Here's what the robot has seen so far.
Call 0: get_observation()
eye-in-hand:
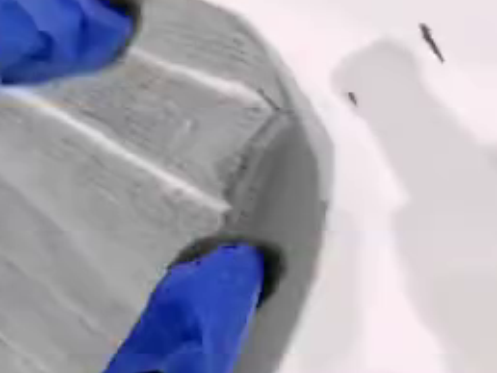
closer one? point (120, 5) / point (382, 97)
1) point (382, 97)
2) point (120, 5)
1) point (382, 97)
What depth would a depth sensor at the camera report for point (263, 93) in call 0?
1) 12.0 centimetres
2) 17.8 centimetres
2) 17.8 centimetres
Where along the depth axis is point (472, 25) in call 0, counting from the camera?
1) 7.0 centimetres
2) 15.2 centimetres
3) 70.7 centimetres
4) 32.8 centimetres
2) 15.2 centimetres
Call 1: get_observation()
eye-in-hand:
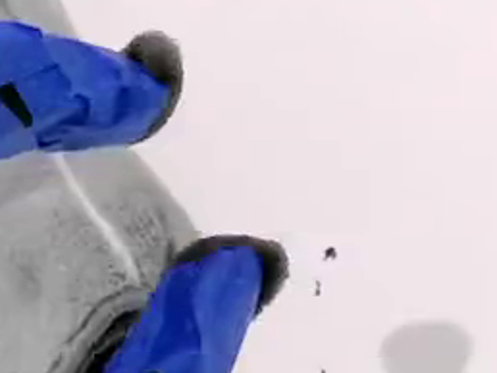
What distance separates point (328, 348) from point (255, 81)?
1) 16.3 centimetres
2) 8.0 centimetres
2) 8.0 centimetres
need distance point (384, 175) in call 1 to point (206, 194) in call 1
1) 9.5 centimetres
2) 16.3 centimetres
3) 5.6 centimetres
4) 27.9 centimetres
3) 5.6 centimetres
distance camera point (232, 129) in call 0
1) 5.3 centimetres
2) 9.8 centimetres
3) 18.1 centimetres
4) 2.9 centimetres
3) 18.1 centimetres
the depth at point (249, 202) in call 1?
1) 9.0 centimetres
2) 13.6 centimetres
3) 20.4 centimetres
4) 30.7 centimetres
3) 20.4 centimetres
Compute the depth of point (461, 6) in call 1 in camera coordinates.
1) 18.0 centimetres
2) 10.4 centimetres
1) 18.0 centimetres
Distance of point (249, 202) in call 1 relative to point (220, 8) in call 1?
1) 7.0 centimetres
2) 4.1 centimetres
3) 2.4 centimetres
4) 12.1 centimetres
1) 7.0 centimetres
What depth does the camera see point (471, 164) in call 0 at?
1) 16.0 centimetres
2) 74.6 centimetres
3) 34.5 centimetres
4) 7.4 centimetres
1) 16.0 centimetres
